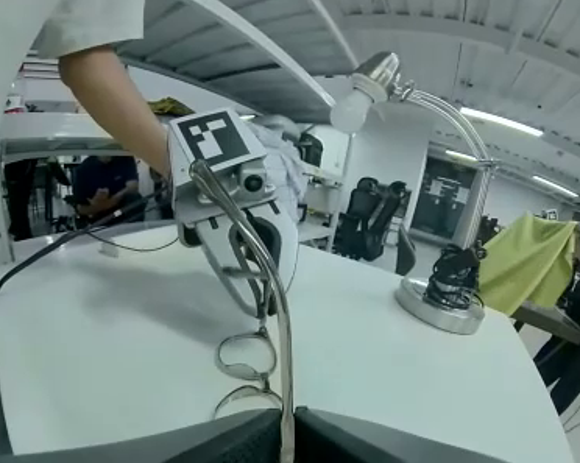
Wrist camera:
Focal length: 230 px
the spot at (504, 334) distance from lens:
0.282 m
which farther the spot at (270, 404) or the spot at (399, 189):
the spot at (399, 189)
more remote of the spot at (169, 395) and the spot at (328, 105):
the spot at (328, 105)
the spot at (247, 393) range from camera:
0.149 m
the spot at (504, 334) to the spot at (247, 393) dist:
0.416 m
